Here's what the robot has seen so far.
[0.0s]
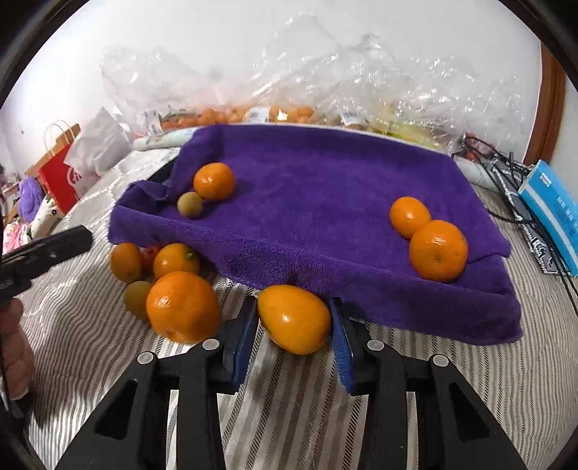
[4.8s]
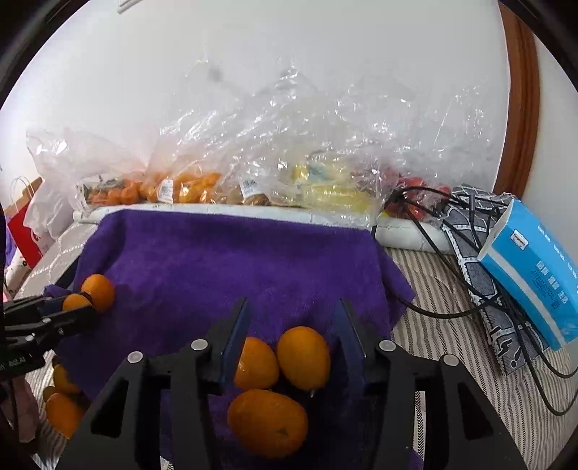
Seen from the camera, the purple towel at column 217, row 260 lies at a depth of 21.4 cm.
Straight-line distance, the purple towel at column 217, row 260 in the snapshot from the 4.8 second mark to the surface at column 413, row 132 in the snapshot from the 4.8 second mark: 31.3 cm.
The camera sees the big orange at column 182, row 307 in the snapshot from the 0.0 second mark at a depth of 9.9 cm.
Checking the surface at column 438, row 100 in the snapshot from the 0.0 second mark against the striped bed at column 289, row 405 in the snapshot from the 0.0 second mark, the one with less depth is the striped bed at column 289, row 405 in the snapshot from the 0.0 second mark.
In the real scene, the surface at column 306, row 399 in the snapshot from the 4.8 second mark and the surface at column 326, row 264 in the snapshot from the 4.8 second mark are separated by 11.5 cm, point to point.
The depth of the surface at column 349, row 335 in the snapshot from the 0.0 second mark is 8.6 cm.
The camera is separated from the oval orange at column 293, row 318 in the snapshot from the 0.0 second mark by 9.9 cm.
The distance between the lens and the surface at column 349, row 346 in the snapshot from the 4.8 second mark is 8.6 cm.
